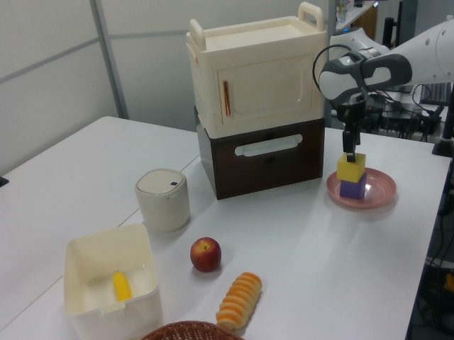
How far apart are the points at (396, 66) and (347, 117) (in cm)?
32.9
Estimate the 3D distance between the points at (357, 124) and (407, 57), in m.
0.396
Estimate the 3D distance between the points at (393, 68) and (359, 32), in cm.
24.2
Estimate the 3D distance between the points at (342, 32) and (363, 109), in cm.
21.2
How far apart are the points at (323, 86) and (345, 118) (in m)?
0.185
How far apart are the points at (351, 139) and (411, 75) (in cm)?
33.8
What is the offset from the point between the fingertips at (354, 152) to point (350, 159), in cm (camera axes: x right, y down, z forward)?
-2.5, 2.1, -4.7
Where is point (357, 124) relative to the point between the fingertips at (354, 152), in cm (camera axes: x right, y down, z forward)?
-0.3, -7.6, -4.4
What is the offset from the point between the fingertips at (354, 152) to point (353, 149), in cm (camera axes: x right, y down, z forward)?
-2.7, -0.6, -8.4
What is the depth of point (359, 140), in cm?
124.4
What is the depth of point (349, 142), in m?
1.130
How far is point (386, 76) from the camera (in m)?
0.832
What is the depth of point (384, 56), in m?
0.833
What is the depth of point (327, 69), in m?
0.965
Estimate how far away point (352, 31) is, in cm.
101.5
